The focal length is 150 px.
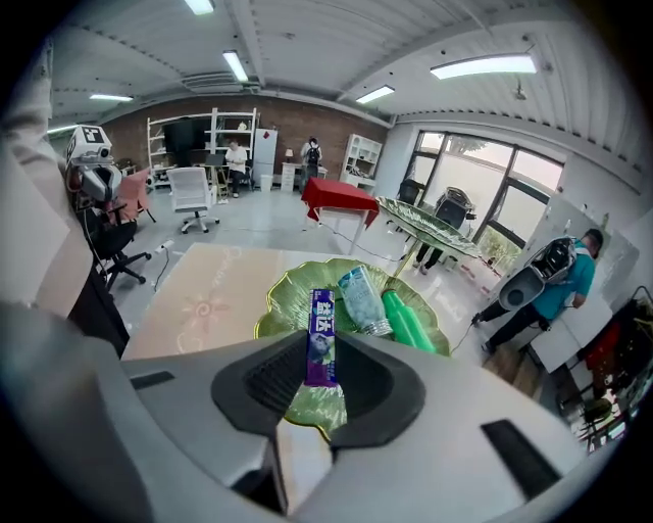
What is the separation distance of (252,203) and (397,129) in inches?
181.88

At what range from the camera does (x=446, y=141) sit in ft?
8.144

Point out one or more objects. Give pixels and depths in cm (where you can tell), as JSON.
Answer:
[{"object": "green tube", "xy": [410, 321], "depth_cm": 13.6}, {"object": "clear blue-printed wrapper", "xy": [362, 299]}, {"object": "green two-tier stand", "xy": [281, 297], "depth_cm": 14.6}, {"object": "thin purple packet", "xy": [321, 336]}]

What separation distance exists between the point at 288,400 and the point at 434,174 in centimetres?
448.2

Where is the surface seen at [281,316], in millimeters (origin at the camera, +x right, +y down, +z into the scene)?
(-40, 54, 135)

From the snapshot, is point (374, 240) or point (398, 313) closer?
point (398, 313)

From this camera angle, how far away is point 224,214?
2279 mm

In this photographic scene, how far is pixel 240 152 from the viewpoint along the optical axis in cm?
262.1

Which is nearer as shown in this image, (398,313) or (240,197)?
(398,313)

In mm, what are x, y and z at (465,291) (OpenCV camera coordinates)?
(2149, 506, 1829)

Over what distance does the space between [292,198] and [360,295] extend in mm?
3714

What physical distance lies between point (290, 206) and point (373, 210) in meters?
2.032

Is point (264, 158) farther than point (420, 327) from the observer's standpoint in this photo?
Yes

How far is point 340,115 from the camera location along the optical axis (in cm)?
343.1

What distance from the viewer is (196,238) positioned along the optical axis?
162.8 cm

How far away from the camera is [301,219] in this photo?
2.639 metres

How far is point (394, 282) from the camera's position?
0.201 meters

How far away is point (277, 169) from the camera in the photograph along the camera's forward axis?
12.985 ft
